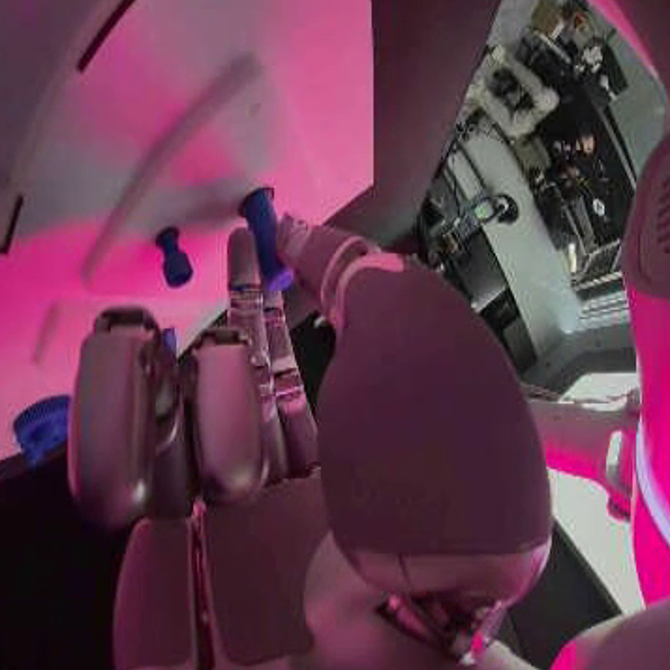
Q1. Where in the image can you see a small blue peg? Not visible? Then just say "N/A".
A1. x=259, y=228

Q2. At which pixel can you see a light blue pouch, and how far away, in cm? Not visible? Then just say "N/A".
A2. N/A

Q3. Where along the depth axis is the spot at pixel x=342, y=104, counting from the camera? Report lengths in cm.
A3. 11.1 centimeters

